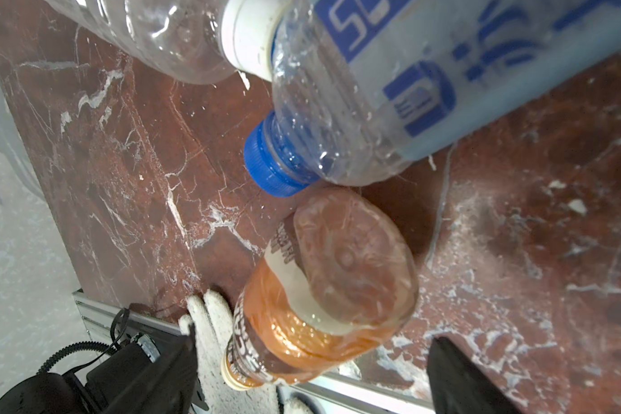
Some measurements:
Question: Sweeping the blue-labelled bottle at (x=456, y=6) farther from the white glove at (x=245, y=413): fingers go on which side of the blue-labelled bottle at (x=456, y=6), left or right, in the camera view?
Answer: left

Question: Would it be a mistake to say the brown bottle at (x=330, y=295) is farther from the camera than the blue-labelled bottle at (x=456, y=6)?
Answer: no

Question: Would denying that the blue-labelled bottle at (x=456, y=6) is to the left of the brown bottle at (x=330, y=295) be a mistake?
Answer: no

Question: In a re-render with exponential distance fog, which would show weaker contrast, the blue-labelled bottle at (x=456, y=6) or the white cap at (x=258, y=2)?
Answer: the white cap

